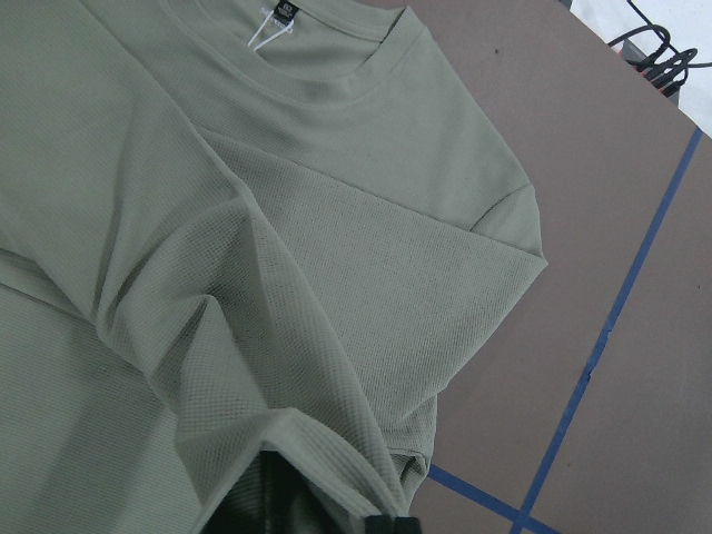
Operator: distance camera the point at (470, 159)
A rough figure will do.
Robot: roughly 35cm
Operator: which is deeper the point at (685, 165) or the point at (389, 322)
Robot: the point at (685, 165)
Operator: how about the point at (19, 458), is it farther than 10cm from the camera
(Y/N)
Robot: Y
